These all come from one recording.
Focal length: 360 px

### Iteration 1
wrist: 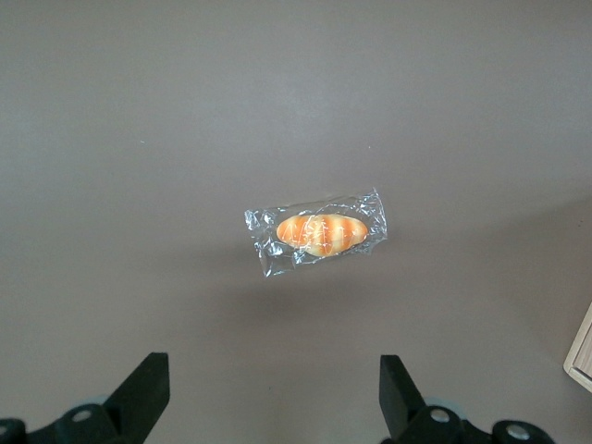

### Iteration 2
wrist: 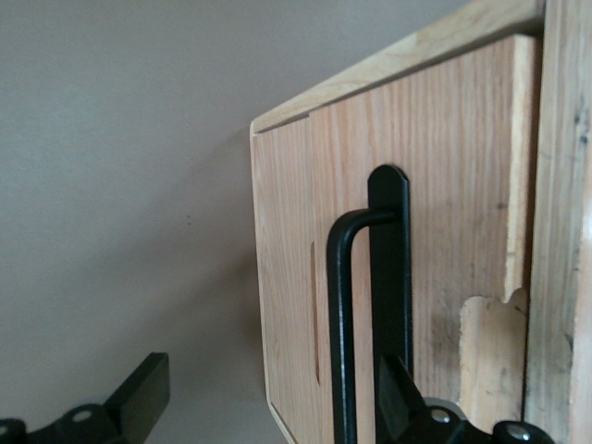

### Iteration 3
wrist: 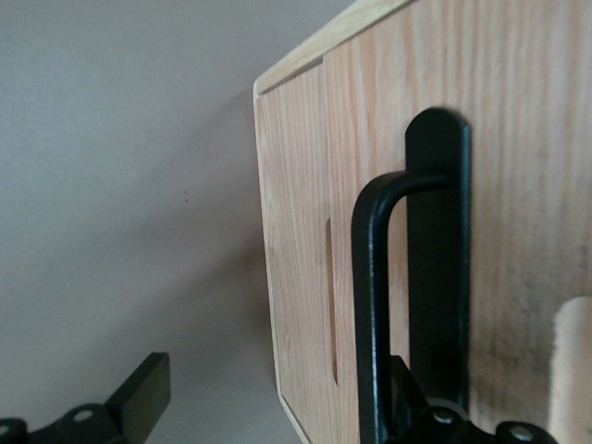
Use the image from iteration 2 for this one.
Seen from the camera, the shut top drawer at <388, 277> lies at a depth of seventeen centimetres.
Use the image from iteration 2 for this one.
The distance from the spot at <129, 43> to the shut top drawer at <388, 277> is thirty-two centimetres.
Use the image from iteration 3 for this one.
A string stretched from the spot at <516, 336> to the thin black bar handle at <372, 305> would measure five centimetres.
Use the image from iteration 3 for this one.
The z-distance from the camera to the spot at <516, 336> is eleven centimetres.
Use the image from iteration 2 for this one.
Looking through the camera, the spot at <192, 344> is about thirty-nine centimetres away.
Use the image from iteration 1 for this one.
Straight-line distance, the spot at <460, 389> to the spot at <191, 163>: fifty-six centimetres.
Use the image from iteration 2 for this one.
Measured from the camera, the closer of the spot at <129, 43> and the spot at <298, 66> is the spot at <129, 43>.
